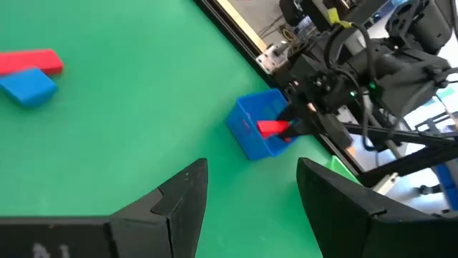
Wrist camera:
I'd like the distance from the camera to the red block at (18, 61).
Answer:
0.239 metres
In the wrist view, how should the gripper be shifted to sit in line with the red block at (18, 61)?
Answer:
0.232 metres left / 0.042 metres up
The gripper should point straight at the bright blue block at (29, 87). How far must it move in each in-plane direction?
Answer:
0.210 metres left / 0.019 metres up
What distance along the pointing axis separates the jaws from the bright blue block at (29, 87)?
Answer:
0.131 metres
